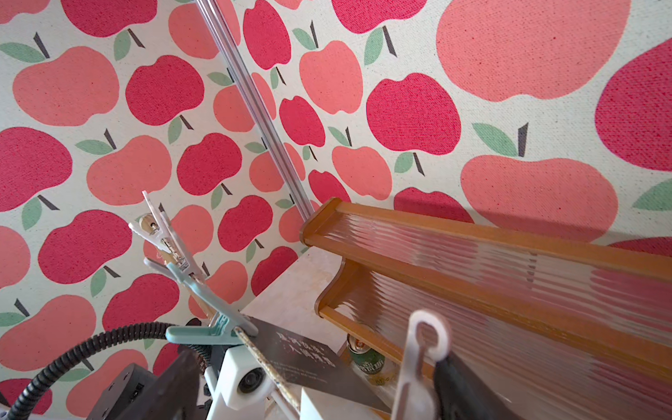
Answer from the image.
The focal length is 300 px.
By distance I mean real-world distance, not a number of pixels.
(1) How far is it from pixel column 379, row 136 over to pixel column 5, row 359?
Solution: 0.94 metres
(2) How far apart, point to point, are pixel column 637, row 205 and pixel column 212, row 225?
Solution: 0.86 metres
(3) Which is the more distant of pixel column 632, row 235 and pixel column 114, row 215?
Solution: pixel column 114, row 215
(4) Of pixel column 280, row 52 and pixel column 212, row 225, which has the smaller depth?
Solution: pixel column 280, row 52
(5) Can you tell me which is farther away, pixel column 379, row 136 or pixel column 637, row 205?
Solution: pixel column 379, row 136
